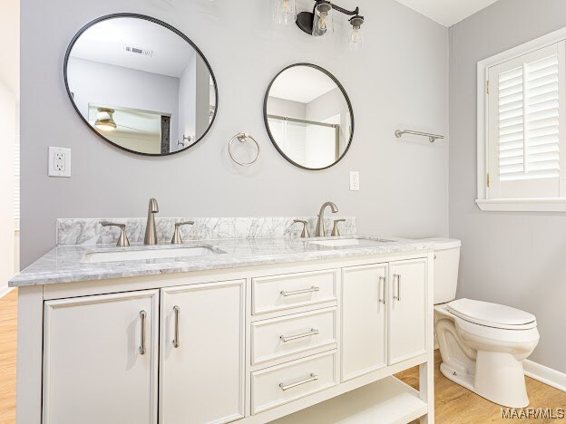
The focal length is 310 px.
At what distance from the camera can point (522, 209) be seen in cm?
201

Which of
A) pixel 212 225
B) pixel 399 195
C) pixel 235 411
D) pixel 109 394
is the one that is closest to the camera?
pixel 109 394

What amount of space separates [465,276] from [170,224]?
2.19 meters

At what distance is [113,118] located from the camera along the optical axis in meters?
1.36

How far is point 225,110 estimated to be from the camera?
1.61 m

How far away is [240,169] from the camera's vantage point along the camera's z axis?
1.66 m

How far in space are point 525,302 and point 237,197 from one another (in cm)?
197

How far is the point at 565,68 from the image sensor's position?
1.80 metres

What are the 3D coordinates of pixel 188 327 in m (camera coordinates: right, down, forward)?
(-0.29, 0.35, 0.94)

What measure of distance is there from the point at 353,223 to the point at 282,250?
92cm

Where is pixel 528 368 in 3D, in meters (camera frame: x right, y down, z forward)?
(1.55, 0.99, 1.96)

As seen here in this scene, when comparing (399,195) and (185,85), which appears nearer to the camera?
(185,85)

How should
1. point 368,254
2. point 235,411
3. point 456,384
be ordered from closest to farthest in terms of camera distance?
point 235,411 → point 368,254 → point 456,384

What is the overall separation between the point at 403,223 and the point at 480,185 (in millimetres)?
628

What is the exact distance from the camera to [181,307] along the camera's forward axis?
0.94m

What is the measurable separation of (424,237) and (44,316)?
2.31m

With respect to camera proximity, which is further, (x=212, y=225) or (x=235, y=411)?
(x=212, y=225)

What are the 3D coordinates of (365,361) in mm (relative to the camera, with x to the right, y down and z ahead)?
(343, 624, 1298)

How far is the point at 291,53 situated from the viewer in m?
1.82

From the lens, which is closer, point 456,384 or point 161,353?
point 161,353

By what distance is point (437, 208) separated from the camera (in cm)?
246

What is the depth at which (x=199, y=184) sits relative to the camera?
1541 millimetres

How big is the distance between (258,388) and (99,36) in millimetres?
1553
